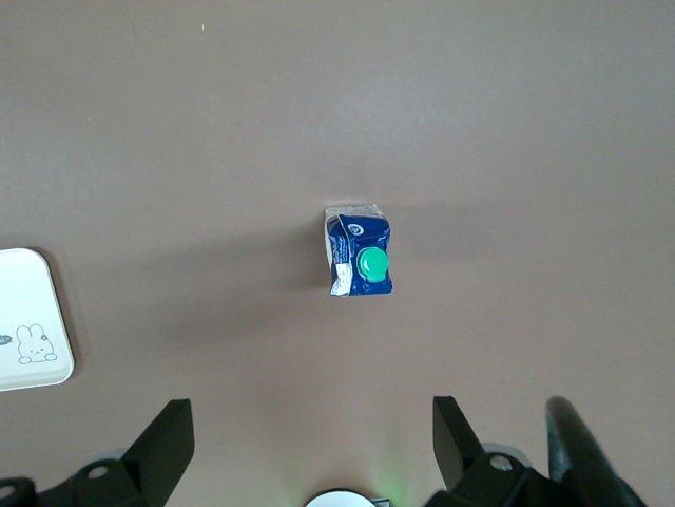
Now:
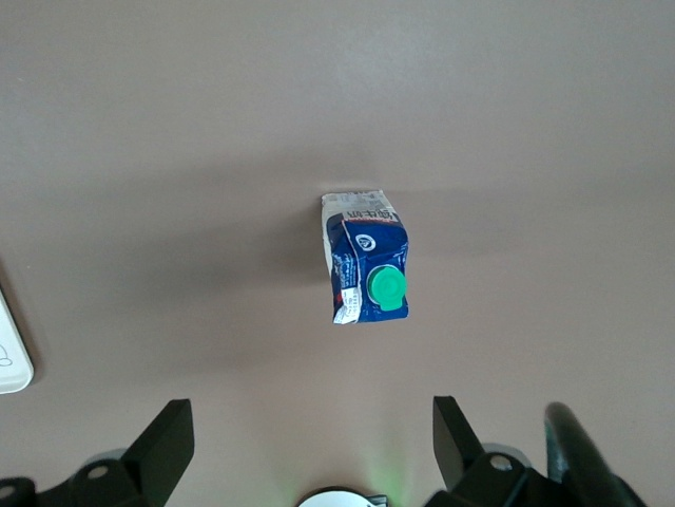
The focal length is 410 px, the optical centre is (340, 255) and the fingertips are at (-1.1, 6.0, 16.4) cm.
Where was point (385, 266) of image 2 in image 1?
[371, 248]
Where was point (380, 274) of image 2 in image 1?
[367, 252]
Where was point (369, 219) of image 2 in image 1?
[360, 215]
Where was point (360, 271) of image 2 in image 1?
[350, 250]
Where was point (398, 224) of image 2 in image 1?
[383, 218]
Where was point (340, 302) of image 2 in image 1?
[335, 277]
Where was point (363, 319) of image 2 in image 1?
[354, 291]
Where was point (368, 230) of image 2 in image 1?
[358, 221]
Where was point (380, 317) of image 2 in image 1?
[368, 290]
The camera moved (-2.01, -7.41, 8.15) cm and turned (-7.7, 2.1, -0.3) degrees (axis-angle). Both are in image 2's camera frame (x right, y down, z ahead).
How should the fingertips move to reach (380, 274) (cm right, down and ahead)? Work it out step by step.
In image 1: (367, 252)
Lens distortion: small
Without the rotation = (367, 252) rotated by (7.7, -2.1, 0.3) degrees = (352, 197)
Disparity in y = 197 - 274 = -77 px
Pixels from centre = 197 - 255 = -58 px
Depth = (focal length * move down - pixels from centre * move ahead) / disparity = (410 * (-7.41) - (-58) * 8.15) / (-77) = (-3038.1 - (-472.7)) / (-77) = -2565.4 / (-77) = 33.3 cm
Right of the camera = (x - centre x) * depth / focal length = (380 - 340) * 33.3 / 410 = 3.2 cm
Down from the camera = (y - centre y) * depth / focal length = (274 - 255) * 33.3 / 410 = 1.5 cm
From the fingertips = (right, down, depth) - fingertips = (3.2, 1.5, 33.3) - (-1.1, 6.0, 16.4) = (4.3, -4.5, 16.9) cm
Would closing now pinch that exact spot? no
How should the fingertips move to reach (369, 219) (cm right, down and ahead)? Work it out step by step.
In image 1: (360, 215)
Lens distortion: small
Without the rotation = (360, 215) rotated by (7.7, -2.1, 0.3) degrees = (346, 158)
Disparity in y = 158 - 219 = -61 px
Pixels from centre = 158 - 255 = -97 px
Depth = (focal length * move down - pixels from centre * move ahead) / disparity = (410 * (-7.41) - (-97) * 8.15) / (-61) = (-3038.1 - (-790.55)) / (-61) = -2247.55 / (-61) = 36.8 cm
Right of the camera = (x - centre x) * depth / focal length = (369 - 340) * 36.8 / 410 = 2.6 cm
Down from the camera = (y - centre y) * depth / focal length = (219 - 255) * 36.8 / 410 = -3.2 cm
From the fingertips = (right, down, depth) - fingertips = (2.6, -3.2, 36.8) - (-1.1, 6.0, 16.4) = (3.7, -9.2, 20.4) cm
Would closing now pinch that exact spot? no
